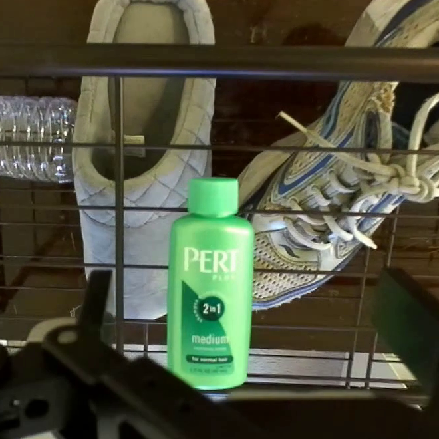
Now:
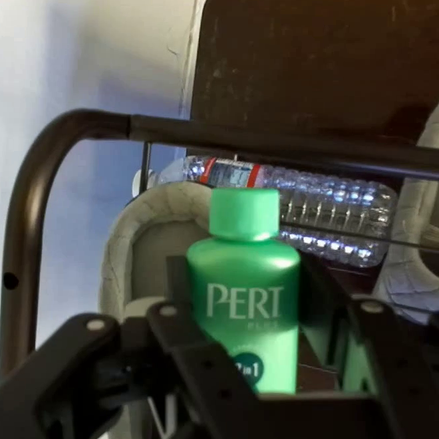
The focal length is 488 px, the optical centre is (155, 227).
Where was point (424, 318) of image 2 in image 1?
[104, 219]
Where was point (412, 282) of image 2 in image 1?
[85, 187]
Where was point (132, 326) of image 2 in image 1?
on the gripper
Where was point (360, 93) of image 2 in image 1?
[82, 16]
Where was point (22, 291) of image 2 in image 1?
moved
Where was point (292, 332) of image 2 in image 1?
moved
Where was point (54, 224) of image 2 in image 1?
out of view
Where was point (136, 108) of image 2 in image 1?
out of view
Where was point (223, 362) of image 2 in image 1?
on the gripper
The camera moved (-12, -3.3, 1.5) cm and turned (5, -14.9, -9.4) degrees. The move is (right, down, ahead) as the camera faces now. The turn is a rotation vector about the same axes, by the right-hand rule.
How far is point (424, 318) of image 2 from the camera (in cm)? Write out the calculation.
Match in image 1: (104, 219)
Lens distortion: small
Without the rotation = (104, 219) rotated by (-5, 14.9, 9.4) degrees = (230, 264)
Shift in x = 230 - 424 = -194 px
Pixels from centre = 230 - 155 = 75 px
Depth = (focal length * move right - pixels from centre * move ahead) / shift = (488 * (-12) - 75 * 1.5) / (-194) = (-5856 - 112.5) / (-194) = -5968.5 / (-194) = 30.8 cm
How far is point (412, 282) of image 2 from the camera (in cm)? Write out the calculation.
Match in image 1: (85, 187)
Lens distortion: small
Without the rotation = (85, 187) rotated by (-5, 14.9, 9.4) degrees = (216, 229)
Shift in x = 216 - 412 = -196 px
Pixels from centre = 216 - 155 = 61 px
Depth = (focal length * move right - pixels from centre * move ahead) / shift = (488 * (-12) - 61 * 1.5) / (-196) = (-5856 - 91.5) / (-196) = -5947.5 / (-196) = 30.3 cm
